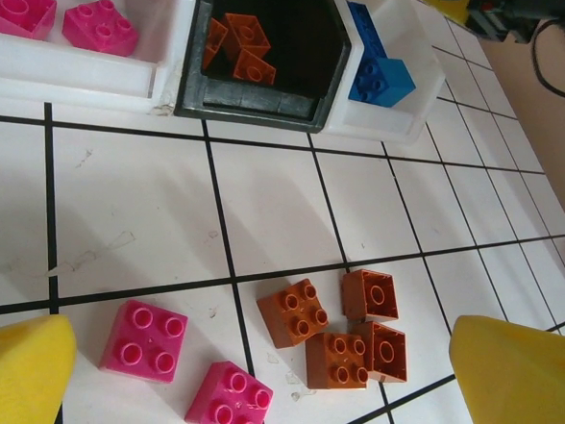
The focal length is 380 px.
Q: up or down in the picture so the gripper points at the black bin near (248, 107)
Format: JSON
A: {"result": "up"}
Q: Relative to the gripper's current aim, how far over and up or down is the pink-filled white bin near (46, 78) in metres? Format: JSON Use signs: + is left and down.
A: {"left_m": 0.105, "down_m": -0.041}
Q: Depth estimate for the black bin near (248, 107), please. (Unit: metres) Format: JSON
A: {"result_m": 0.253}
